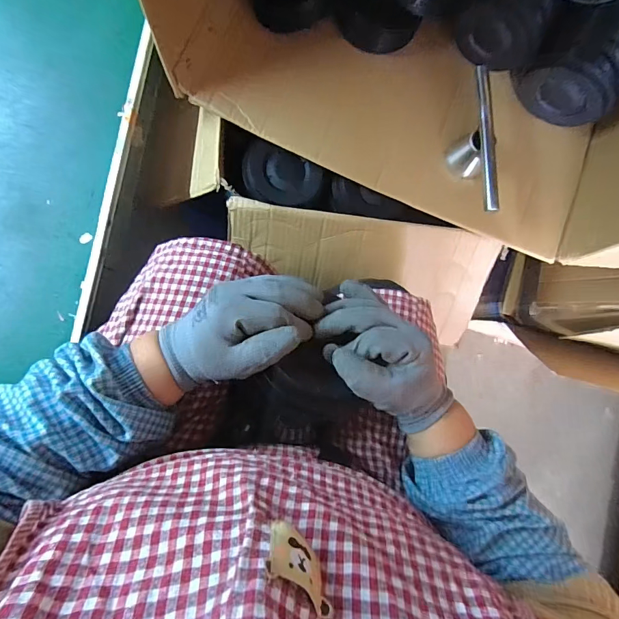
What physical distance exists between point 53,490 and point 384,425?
29.1cm

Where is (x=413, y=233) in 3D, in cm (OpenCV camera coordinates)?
(15.5, -11.3, 58.0)

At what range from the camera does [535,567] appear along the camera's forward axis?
31.2cm

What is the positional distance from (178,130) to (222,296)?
1.337ft

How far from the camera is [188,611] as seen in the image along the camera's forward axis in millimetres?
183

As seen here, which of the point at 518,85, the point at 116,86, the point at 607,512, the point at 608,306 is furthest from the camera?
the point at 607,512

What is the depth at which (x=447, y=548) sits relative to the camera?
259mm

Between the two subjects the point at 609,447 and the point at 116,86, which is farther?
the point at 609,447

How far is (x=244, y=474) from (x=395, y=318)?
178 millimetres

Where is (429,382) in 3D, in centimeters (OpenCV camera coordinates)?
(10.5, 6.4, 34.2)

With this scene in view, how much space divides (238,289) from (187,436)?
0.163 meters

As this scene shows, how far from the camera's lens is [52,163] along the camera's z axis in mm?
480

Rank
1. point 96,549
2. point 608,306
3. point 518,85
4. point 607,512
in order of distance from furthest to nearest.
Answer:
point 607,512
point 608,306
point 518,85
point 96,549

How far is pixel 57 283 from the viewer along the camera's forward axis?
0.465 metres

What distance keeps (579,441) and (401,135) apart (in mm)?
1320

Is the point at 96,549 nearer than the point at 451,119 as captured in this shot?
Yes

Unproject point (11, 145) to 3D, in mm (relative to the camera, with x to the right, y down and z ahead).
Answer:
(-361, -199, 474)

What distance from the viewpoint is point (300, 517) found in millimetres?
242

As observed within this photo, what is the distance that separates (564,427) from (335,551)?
57.14 inches

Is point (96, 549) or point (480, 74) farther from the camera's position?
point (480, 74)

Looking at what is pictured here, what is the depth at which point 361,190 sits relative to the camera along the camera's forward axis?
1.886 ft

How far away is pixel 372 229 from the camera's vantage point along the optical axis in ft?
1.859

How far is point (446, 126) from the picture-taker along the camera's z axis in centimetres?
57.5
